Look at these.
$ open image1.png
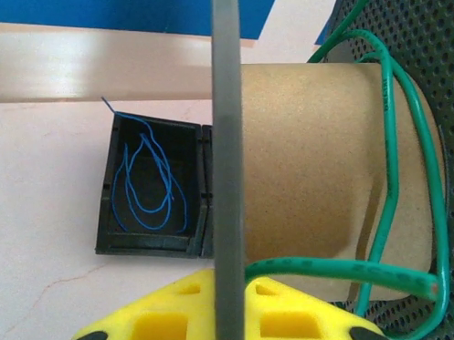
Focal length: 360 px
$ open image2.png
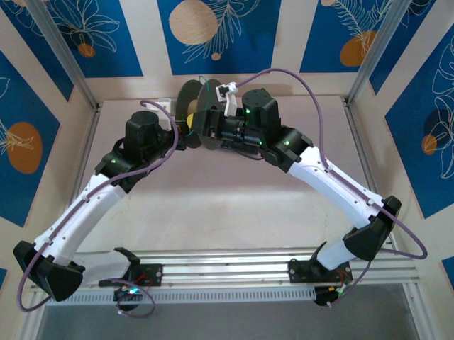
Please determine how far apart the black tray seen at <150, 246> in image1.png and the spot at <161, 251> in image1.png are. 15 millimetres
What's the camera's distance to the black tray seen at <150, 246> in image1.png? 423 millimetres
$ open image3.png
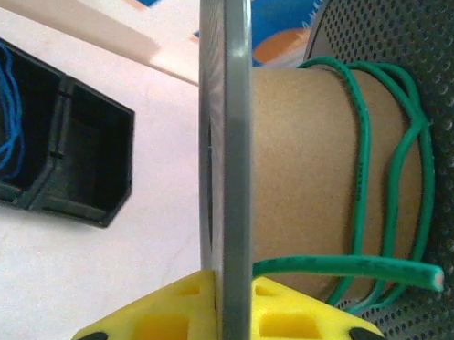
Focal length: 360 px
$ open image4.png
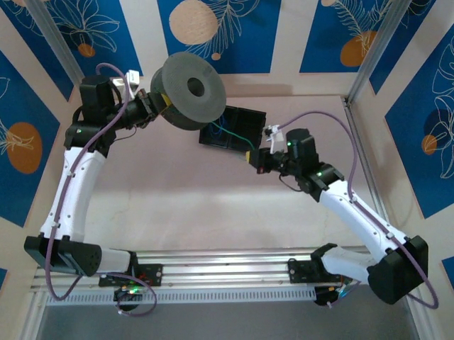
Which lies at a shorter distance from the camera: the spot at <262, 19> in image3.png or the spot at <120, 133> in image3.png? the spot at <120, 133> in image3.png
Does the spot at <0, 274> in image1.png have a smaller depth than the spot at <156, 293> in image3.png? no
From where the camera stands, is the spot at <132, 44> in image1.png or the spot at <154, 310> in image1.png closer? the spot at <154, 310> in image1.png
